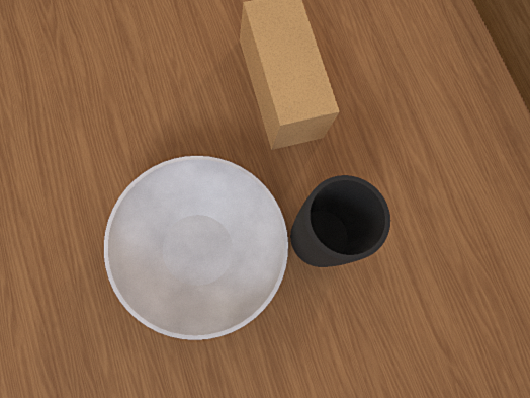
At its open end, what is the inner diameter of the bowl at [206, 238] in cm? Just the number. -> 16.7
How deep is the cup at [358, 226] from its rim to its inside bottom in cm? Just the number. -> 10.5
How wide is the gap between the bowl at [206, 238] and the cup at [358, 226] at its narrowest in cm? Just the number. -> 0.7
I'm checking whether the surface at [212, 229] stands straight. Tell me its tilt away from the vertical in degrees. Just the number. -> 90
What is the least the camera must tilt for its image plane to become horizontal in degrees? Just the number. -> 14
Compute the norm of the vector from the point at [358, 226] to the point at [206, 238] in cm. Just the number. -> 15.4
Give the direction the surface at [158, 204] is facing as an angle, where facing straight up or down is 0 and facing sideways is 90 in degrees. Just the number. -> 33
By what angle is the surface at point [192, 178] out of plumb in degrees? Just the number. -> 49
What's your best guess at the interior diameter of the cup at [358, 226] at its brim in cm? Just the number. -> 6.4
